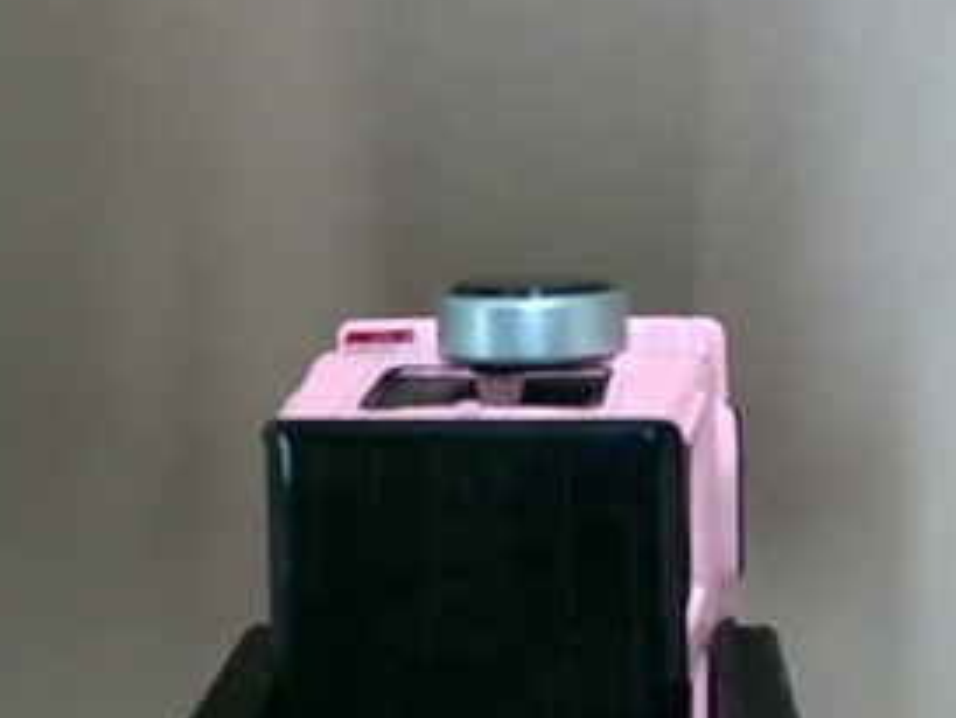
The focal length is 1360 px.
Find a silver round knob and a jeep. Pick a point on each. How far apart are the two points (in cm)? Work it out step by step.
Silver round knob: pixel (527, 320), depth ≈ 14.0 cm
Jeep: pixel (513, 502), depth ≈ 12.6 cm
Gap in the image plane ≈ 1.5 cm
Depth gap = 14.0 - 12.6 = 1.4 cm
Distance = √(gap in the image plane² + depth gap²) = √(1.5² + 1.4²) = 2.1 cm
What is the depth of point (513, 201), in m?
0.21
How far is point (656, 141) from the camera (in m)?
0.21
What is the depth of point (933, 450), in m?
0.20
